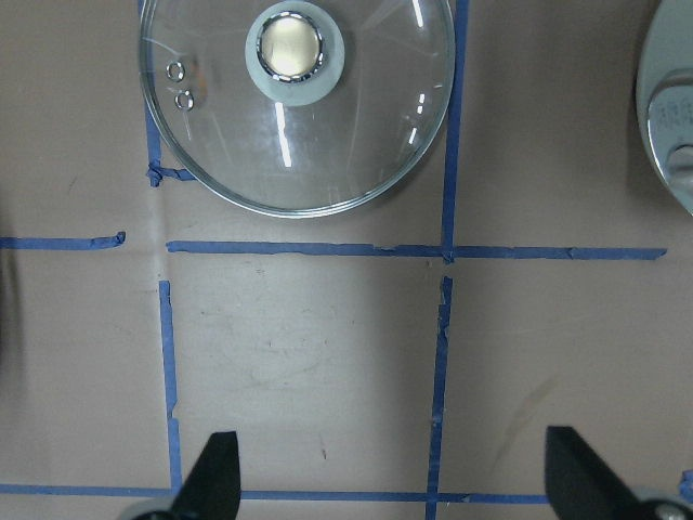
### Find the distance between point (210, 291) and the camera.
42.8 centimetres

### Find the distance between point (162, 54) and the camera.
38.5 centimetres

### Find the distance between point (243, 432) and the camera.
45.8 centimetres

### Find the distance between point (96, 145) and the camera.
40.1 centimetres

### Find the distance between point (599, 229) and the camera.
41.6 centimetres

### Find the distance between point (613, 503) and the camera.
11.0 centimetres

